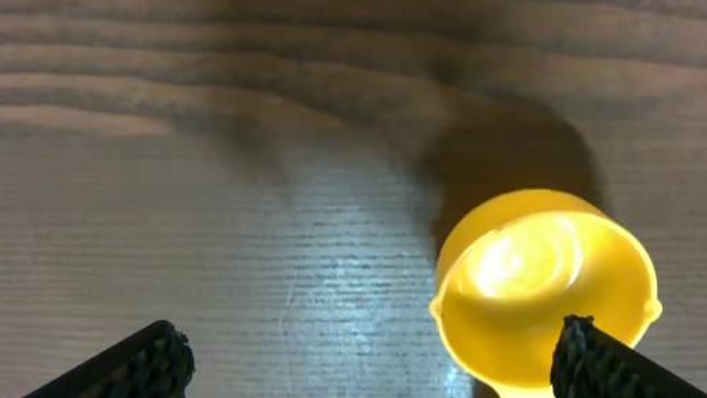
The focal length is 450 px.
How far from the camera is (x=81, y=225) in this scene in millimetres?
170

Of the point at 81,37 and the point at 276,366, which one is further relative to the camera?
the point at 276,366

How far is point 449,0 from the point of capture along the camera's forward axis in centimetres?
14.2

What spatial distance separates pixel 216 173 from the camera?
16.1cm

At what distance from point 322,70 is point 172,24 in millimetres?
52

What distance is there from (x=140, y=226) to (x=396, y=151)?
0.318ft

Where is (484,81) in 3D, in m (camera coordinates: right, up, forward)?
(0.043, 0.039, 0.147)

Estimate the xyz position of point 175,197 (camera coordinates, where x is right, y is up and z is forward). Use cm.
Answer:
(-6.3, 0.1, 16.5)

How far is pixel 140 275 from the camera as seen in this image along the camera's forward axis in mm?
173

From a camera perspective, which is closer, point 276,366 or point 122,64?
point 122,64

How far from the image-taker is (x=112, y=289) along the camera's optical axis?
0.575 feet

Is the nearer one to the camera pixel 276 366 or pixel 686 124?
pixel 686 124

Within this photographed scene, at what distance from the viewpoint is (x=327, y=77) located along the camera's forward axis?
151 mm

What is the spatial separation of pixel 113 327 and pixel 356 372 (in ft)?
0.312

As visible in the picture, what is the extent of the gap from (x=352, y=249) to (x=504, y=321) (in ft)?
0.196

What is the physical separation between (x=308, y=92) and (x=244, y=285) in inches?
2.94

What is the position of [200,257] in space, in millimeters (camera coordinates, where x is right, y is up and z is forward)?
(-56, -21, 170)

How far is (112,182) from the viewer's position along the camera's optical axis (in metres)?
0.165

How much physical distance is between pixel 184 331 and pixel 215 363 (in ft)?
0.057

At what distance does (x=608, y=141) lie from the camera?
14.9 cm

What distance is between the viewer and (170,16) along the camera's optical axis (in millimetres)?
150
